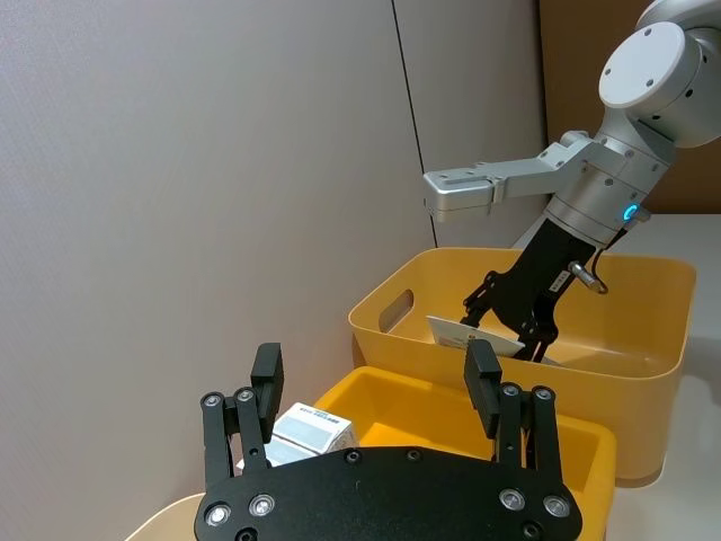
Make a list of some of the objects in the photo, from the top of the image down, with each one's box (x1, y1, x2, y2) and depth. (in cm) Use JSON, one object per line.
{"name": "bright yellow bin", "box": [349, 248, 695, 480], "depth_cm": 50.5}
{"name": "bright yellow bin", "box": [315, 367, 615, 541], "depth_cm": 46.3}
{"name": "white cardboard box", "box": [265, 402, 357, 467], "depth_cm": 34.8}

